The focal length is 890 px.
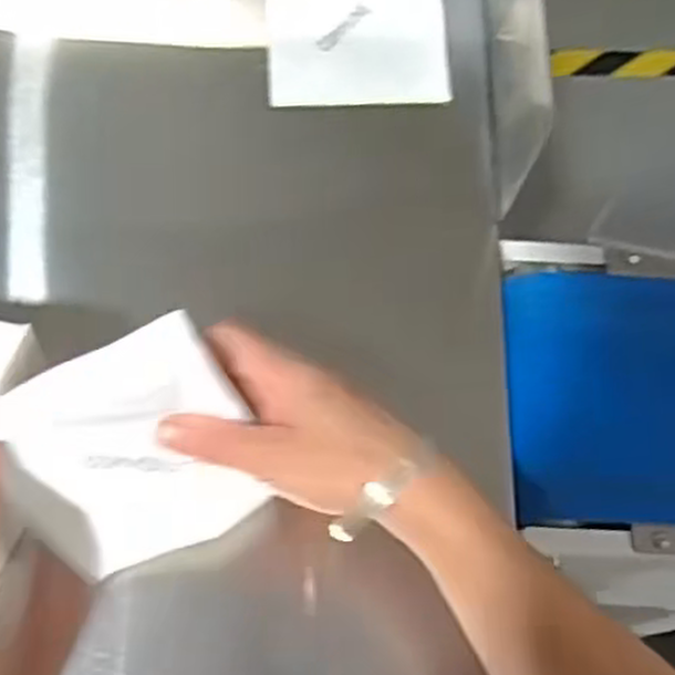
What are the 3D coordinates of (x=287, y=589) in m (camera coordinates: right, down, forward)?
(-0.032, 0.161, 0.552)

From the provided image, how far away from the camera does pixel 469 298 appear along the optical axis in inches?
27.32

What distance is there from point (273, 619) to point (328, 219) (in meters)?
0.311

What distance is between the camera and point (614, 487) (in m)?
0.586

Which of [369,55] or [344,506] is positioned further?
[369,55]

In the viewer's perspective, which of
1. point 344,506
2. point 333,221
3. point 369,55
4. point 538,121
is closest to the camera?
point 344,506

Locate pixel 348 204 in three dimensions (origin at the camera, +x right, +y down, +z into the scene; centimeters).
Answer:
(0.6, -9.9, 70.2)

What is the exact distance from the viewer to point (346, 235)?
70.4cm

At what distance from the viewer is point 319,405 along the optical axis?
0.397 meters

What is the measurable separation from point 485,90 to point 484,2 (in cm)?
6.9

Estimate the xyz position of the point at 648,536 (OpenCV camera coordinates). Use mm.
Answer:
(175, 114, 511)

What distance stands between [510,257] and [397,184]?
5.84 inches

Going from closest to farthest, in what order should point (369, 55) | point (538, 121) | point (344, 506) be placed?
point (344, 506), point (538, 121), point (369, 55)

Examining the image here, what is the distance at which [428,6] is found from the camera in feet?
2.071

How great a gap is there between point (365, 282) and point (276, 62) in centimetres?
18.2

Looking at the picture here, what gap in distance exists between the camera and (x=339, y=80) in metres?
0.604

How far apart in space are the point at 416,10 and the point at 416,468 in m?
0.361

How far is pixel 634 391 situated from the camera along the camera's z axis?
0.585 meters

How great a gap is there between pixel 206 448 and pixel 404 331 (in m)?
0.325

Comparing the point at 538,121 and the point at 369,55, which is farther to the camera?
the point at 369,55

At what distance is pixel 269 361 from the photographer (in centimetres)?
40.2

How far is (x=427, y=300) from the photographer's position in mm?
701
